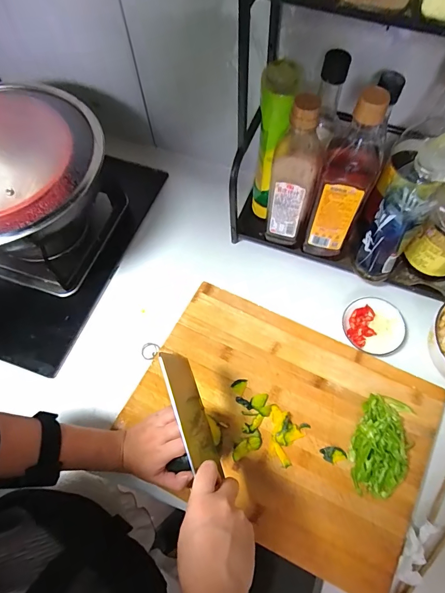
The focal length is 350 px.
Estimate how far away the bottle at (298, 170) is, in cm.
50.3
